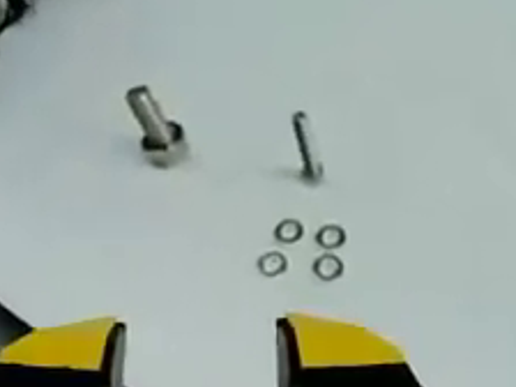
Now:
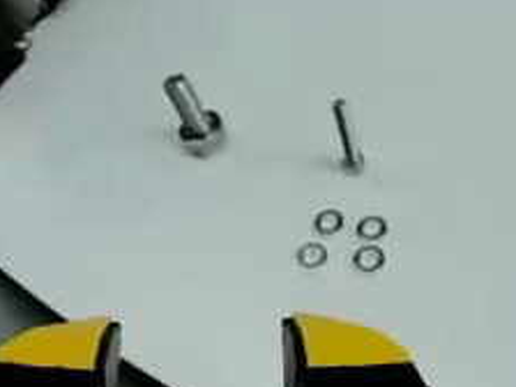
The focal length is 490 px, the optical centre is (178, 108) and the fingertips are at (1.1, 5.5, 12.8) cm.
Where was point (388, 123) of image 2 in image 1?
[349, 133]
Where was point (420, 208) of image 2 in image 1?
[381, 217]
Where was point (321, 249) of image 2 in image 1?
[281, 258]
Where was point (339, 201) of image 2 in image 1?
[299, 211]
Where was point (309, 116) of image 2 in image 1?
[270, 127]
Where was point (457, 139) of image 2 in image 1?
[416, 149]
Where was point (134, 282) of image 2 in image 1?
[100, 289]
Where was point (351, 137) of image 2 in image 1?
[310, 148]
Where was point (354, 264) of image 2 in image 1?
[313, 273]
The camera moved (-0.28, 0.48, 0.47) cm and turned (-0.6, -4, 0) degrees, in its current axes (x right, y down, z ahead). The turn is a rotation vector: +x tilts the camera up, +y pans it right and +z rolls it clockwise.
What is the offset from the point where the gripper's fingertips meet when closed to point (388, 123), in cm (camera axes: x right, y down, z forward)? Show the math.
Match in image 1: (349, 133)
Lens distortion: too large to triangulate
Depth ≈ 33.2 cm
Right of the camera ≈ 15.2 cm
Down from the camera ≈ 1.1 cm
From the fingertips = (right, down, depth) − fingertips = (15.2, 1.1, 33.2) − (1.1, 5.5, 12.8) = (14.1, -4.4, 20.4) cm
If I closed now, would that point be between the fingertips? no
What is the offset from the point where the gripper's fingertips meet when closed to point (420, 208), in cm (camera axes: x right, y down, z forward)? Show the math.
Match in image 1: (381, 217)
Lens distortion: too large to triangulate
Depth ≈ 27.1 cm
Right of the camera ≈ 14.9 cm
Down from the camera ≈ 6.2 cm
From the fingertips = (right, down, depth) − fingertips = (14.9, 6.2, 27.1) − (1.1, 5.5, 12.8) = (13.8, 0.7, 14.3) cm
If I closed now, would that point be between the fingertips? no
